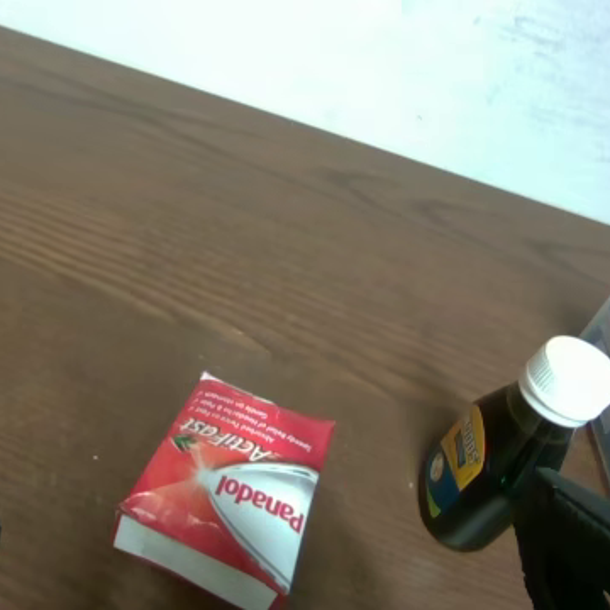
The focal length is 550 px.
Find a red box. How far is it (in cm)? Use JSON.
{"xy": [214, 509], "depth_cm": 21.7}
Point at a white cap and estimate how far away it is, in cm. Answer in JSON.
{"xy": [571, 382], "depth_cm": 20.3}
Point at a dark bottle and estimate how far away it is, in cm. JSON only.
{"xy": [507, 439], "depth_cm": 22.3}
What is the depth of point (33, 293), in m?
0.328
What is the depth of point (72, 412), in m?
0.274
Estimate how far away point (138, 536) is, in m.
0.218
